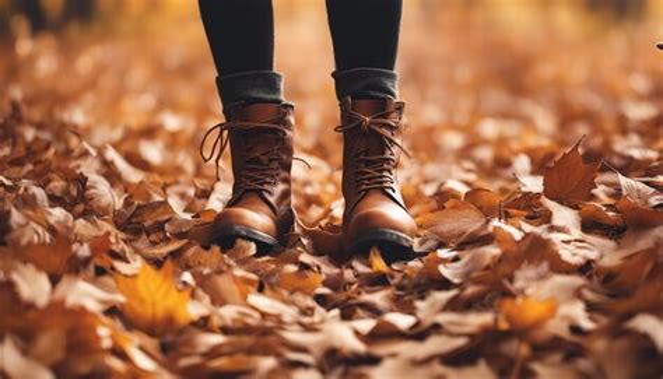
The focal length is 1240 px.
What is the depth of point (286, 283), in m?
1.810
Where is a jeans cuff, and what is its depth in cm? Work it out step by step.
Location: (367, 83)
Endpoints: (336, 83), (397, 84)
Size in pixels = √((397 − 336)² + (84 − 83)²) = 61 px
True size ≈ 9.9 cm
Depth = focal length × true size ÷ size in pixels = 1240 × 9.9 ÷ 61 = 201.2 cm
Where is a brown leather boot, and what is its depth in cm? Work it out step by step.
Location: (374, 178)
Endpoints: (368, 99), (383, 252)
Size in pixels = √((383 − 368)² + (252 − 99)²) = 154 px
True size ≈ 24.5 cm
Depth = focal length × true size ÷ size in pixels = 1240 × 24.5 ÷ 154 = 197.3 cm
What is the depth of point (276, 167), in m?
2.061
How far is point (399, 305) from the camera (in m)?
1.752
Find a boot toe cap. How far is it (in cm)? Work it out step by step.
Location: (382, 221)
Endpoints: (350, 223), (413, 220)
Size in pixels = √((413 − 350)² + (223 − 220)²) = 63 px
True size ≈ 9.7 cm
Depth = focal length × true size ÷ size in pixels = 1240 × 9.7 ÷ 63 = 190.9 cm
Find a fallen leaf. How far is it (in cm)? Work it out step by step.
Location: (154, 299)
Endpoints: (115, 274), (185, 325)
Size in pixels = √((185 − 115)² + (325 − 274)²) = 87 px
True size ≈ 11.5 cm
Depth = focal length × true size ÷ size in pixels = 1240 × 11.5 ÷ 87 = 163.9 cm
